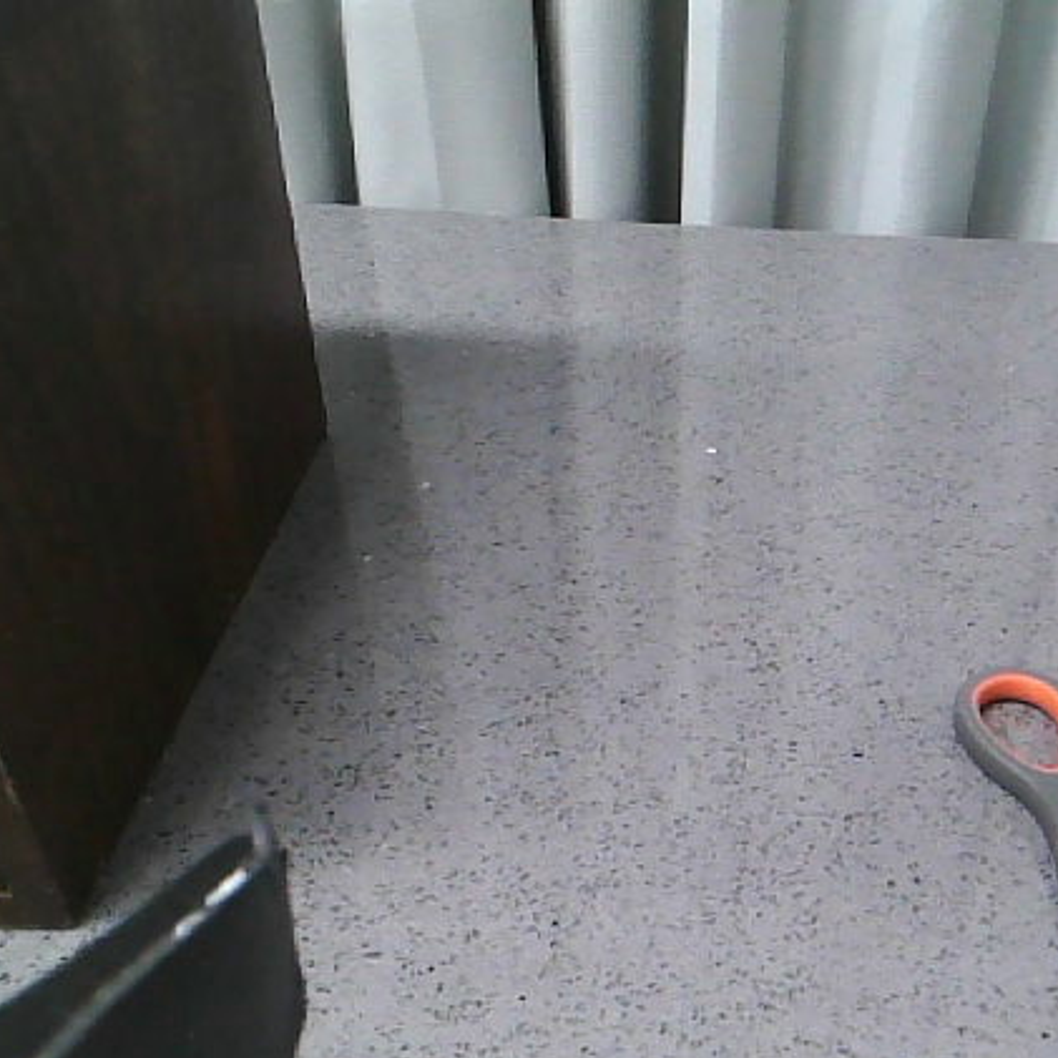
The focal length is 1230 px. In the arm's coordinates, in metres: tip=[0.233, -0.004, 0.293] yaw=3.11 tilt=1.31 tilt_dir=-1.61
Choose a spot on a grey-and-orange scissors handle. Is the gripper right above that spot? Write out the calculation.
Grey-and-orange scissors handle: pixel (1056, 792)
Where the gripper would land: below the image
Error right in the image ≈ 0.104 m
Error up in the image ≈ 0.177 m
Image right, in the arm's axes = (cos(yaw), sin(yaw)) = (cos(3.11), sin(3.11)) = (-1.000, 0.032)
Image up, in the arm's axes = (-sin(yaw), cos(yaw)) = (-0.032, -1.000)
Move = error right × image right + error up × image up = 0.104 × (-1.000, 0.032) + 0.177 × (-0.032, -1.000) = (-0.110, -0.174) m
New position = tip + move = (0.233, -0.004) + (-0.110, -0.174) = (0.123, -0.178) m
Length of the move = √((-0.110)² + (-0.174)²) = 0.206 m
Lined up (within 0.02 m)? 0.206 ≥ 0.02, so no
